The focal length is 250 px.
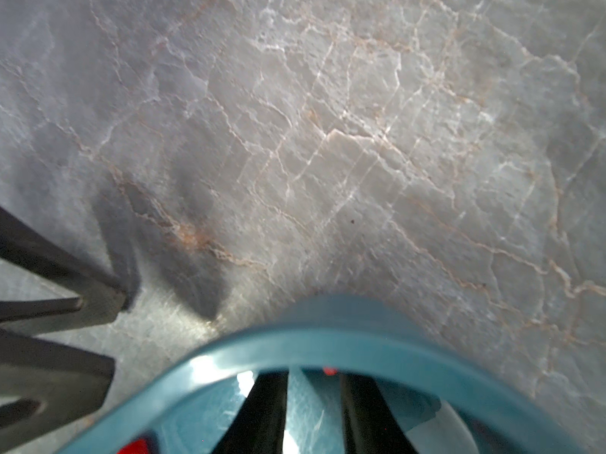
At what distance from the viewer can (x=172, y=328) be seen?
0.387ft

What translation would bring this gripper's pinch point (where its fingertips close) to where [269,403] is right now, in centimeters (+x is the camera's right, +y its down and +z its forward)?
(-1.3, -0.3, -2.5)

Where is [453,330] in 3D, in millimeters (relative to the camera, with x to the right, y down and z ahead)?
(57, 36, 96)

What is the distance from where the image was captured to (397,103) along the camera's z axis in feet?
0.322

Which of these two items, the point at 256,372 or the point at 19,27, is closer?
the point at 256,372

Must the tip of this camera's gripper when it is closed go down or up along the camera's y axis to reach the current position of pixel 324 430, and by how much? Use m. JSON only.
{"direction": "down", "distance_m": 0.028}

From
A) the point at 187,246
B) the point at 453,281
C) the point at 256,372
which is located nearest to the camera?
the point at 256,372

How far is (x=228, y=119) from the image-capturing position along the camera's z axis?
11.1 centimetres

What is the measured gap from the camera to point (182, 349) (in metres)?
0.117

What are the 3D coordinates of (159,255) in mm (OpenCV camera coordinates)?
(-65, 12, 118)

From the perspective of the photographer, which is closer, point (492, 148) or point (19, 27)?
point (492, 148)

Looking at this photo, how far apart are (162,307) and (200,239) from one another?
34 millimetres

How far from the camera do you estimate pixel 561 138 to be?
0.088m

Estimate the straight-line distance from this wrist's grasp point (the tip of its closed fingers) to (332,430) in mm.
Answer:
30

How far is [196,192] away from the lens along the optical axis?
0.375 ft

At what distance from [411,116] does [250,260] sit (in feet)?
0.277

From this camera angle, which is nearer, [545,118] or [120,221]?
[545,118]

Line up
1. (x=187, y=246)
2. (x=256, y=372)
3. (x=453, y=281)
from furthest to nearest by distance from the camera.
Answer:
(x=187, y=246)
(x=453, y=281)
(x=256, y=372)

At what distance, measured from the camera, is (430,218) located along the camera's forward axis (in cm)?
9.6

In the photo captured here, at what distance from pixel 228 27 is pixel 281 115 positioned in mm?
45

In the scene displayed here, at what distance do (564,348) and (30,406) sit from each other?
0.166 meters

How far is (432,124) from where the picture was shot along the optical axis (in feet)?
0.314

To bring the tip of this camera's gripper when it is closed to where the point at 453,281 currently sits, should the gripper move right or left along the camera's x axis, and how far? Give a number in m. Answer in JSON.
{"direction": "right", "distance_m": 0.053}

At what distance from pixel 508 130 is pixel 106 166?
17.3cm

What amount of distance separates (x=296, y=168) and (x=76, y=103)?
11.5 cm

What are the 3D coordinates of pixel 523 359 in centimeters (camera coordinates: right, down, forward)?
(8.1, 4.5, 9.2)

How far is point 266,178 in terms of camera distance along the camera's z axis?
10.8 centimetres
